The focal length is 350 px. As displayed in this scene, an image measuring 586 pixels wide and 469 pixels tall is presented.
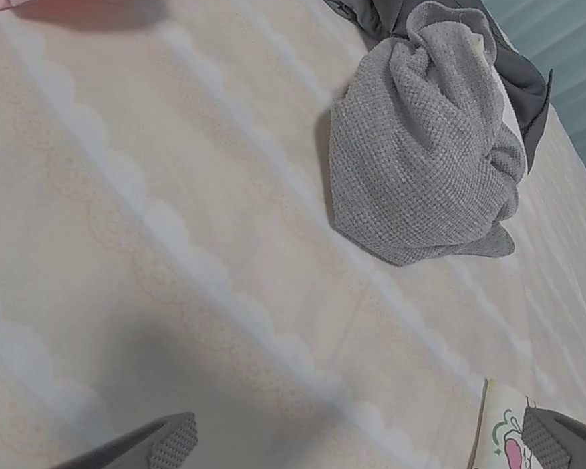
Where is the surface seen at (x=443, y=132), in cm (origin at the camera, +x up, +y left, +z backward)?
(5.5, -7.7, -16.7)

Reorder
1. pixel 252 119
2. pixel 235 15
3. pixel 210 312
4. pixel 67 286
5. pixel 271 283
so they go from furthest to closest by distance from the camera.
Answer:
pixel 235 15, pixel 252 119, pixel 271 283, pixel 210 312, pixel 67 286

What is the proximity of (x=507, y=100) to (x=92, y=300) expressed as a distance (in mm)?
325

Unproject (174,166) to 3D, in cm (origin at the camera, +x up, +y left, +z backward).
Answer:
(3.3, 5.8, -16.6)

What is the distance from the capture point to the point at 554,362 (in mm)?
313

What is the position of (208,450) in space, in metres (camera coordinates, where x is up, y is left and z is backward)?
(-0.087, 0.037, -0.127)

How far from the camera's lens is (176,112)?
0.578 feet

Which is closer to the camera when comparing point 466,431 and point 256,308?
point 256,308

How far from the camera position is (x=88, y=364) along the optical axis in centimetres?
11.7

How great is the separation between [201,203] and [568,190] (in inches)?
31.60

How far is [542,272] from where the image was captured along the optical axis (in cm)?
36.8

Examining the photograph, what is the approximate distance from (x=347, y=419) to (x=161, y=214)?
136 mm

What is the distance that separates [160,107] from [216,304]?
0.104m

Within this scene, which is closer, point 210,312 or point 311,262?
point 210,312

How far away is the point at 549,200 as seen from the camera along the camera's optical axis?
49.5 cm

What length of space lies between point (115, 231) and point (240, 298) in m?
0.062

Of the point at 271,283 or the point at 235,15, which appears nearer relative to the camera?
the point at 271,283

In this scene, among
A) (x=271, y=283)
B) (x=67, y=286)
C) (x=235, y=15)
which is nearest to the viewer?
(x=67, y=286)

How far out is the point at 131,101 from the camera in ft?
0.538

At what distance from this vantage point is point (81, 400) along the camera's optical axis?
110 mm

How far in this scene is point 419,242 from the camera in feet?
0.659

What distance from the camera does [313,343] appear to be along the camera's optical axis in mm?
173

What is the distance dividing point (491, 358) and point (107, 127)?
12.14 inches
